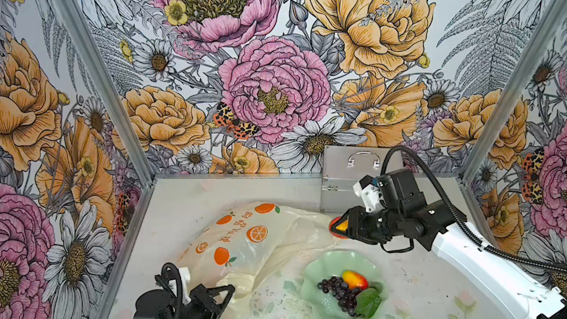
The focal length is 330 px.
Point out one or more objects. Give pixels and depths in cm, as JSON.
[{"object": "green leaf grape bunch", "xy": [362, 302], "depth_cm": 84.8}]
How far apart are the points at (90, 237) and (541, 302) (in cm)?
102.6
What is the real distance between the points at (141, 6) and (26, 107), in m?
0.374
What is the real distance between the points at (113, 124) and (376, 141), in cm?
87.1
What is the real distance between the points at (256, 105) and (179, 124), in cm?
27.4
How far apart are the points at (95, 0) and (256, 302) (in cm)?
87.9
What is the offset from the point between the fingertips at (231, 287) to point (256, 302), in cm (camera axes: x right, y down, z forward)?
3.5, 8.4, 17.9
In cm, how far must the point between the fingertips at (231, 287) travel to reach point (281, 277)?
24.6
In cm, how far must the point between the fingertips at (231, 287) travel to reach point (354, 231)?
30.2
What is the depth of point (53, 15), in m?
0.797
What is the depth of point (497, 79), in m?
1.005
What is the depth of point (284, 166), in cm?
126.2
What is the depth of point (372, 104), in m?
1.068
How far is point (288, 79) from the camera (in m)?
1.001
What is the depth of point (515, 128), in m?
1.027
